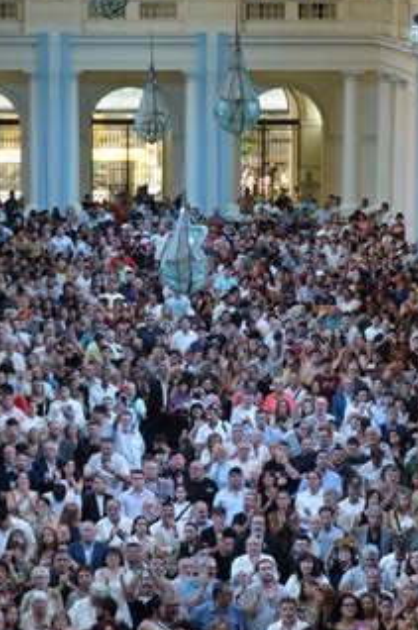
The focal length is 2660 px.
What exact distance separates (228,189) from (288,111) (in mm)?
4181

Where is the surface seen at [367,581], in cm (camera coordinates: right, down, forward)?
(116, 195, 1941)

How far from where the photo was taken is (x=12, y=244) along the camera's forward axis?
138 ft

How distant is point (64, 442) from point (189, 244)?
5956 mm

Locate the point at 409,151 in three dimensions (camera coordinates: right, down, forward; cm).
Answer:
(365, -298, 4870)

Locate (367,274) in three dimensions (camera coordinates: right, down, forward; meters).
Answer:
(2.24, -0.57, 37.60)

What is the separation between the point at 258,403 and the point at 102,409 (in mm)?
2058

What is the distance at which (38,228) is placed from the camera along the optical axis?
4374cm

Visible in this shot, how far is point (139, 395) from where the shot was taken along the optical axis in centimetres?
2815

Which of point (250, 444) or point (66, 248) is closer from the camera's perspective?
point (250, 444)

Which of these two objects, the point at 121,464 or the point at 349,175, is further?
the point at 349,175

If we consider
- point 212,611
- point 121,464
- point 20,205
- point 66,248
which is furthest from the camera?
point 20,205

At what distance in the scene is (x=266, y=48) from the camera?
180ft

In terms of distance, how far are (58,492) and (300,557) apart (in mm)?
3253

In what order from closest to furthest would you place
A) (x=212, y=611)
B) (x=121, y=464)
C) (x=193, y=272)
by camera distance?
(x=212, y=611), (x=121, y=464), (x=193, y=272)

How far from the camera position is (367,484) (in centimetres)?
2257

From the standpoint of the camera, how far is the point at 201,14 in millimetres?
55208

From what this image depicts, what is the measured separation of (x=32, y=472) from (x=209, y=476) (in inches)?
66.5

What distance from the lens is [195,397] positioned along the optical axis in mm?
27269

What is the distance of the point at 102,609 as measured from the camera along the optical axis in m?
18.7

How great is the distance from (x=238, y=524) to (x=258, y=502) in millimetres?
539

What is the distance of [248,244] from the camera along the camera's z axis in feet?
137

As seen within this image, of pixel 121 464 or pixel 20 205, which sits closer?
pixel 121 464
